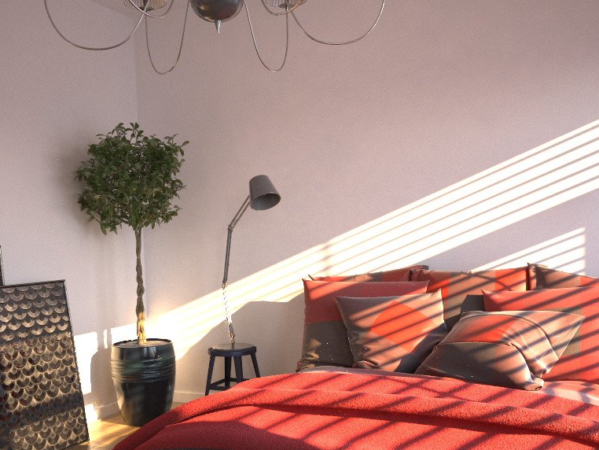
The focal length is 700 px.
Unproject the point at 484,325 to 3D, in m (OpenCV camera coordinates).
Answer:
(0.89, 0.49, 3.40)

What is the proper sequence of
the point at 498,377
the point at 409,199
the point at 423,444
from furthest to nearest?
the point at 409,199 → the point at 498,377 → the point at 423,444

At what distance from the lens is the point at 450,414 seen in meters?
2.39

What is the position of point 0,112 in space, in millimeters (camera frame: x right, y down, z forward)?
(-1771, -668, 4100)

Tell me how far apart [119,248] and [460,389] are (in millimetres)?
3080

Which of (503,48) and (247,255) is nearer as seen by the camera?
(503,48)

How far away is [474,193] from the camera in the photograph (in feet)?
14.2

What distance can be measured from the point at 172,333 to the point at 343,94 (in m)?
2.16

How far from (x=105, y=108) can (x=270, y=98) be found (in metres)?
1.19

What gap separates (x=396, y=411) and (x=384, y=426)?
0.07m

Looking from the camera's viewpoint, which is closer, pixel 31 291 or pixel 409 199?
pixel 31 291

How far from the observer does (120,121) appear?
202 inches

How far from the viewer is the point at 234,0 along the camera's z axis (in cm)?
223

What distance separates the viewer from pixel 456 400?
2649mm

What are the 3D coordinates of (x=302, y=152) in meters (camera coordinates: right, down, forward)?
(0.02, -0.49, 4.79)

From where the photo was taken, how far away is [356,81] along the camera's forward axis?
4637 millimetres

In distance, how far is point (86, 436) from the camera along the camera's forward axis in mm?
4198

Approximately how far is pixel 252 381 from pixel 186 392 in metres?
2.21

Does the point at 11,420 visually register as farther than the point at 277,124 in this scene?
No

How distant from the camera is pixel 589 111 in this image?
4.09 m

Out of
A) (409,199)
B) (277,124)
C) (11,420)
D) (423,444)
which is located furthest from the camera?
(277,124)

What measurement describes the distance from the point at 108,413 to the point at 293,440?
9.23ft

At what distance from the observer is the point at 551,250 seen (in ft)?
13.6
